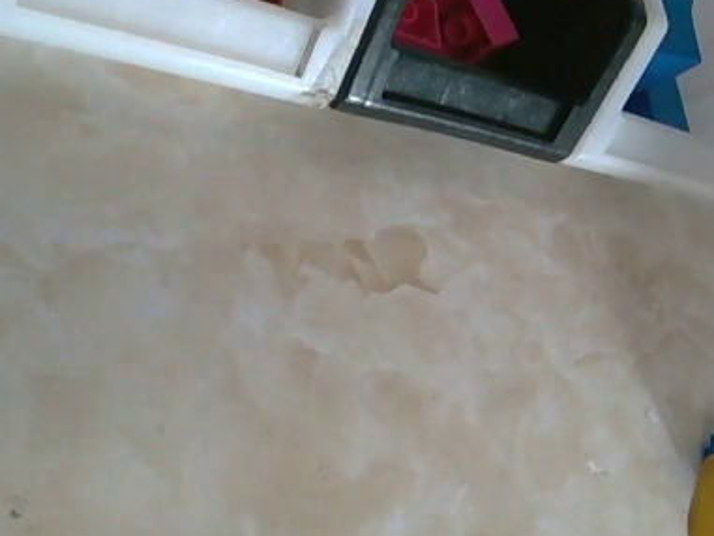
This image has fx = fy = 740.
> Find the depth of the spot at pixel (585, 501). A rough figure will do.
32cm
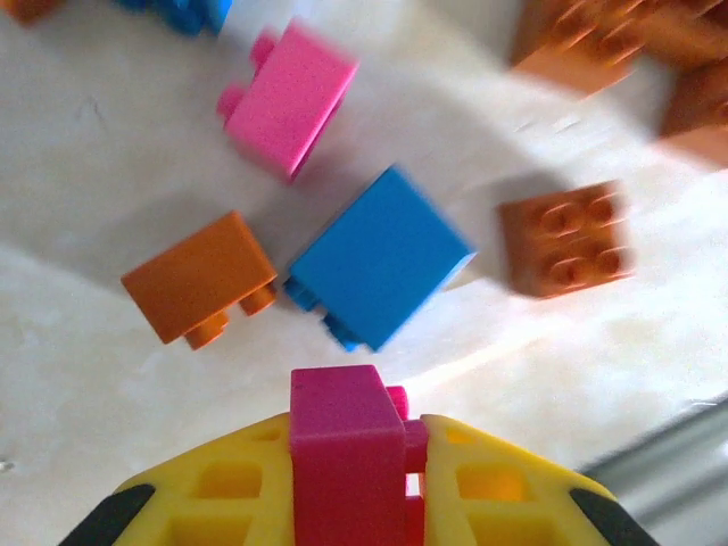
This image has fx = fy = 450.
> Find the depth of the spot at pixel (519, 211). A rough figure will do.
14cm
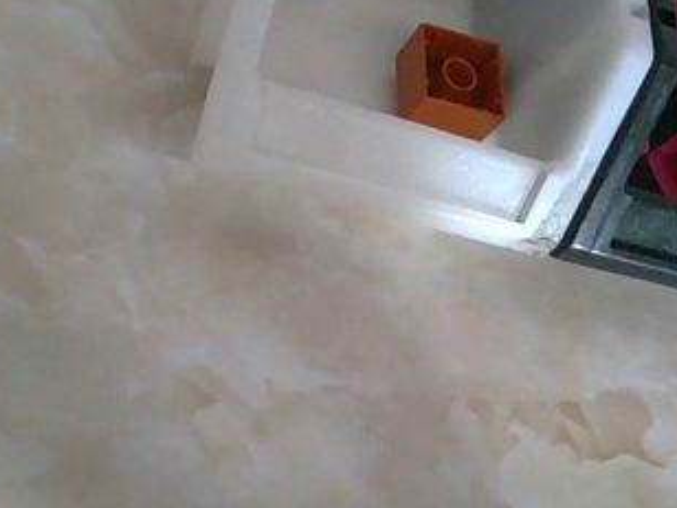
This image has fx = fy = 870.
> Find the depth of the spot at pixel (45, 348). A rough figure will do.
23cm
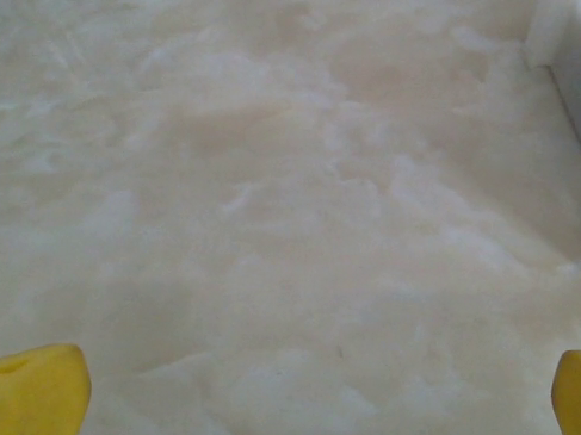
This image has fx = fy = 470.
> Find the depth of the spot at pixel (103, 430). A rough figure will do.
14cm
